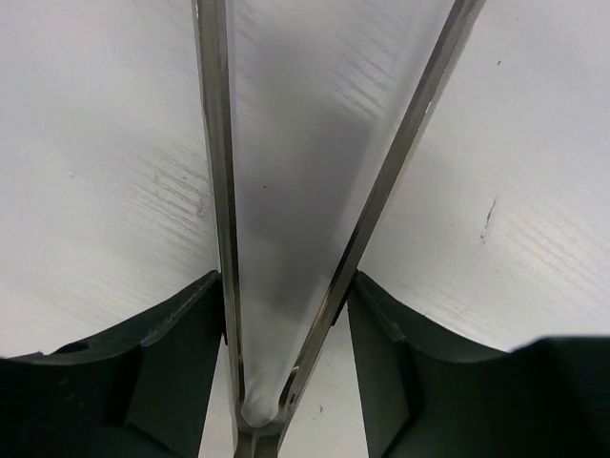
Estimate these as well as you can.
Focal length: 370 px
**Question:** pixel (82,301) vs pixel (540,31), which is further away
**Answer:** Pixel (82,301).

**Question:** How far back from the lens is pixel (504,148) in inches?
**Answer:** 5.1 in.

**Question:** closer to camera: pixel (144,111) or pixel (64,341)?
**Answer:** Pixel (144,111).

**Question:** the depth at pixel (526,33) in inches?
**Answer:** 4.6 in.

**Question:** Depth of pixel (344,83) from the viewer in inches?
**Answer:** 4.8 in.

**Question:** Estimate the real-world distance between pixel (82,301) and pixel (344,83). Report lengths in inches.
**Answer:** 5.4 in.

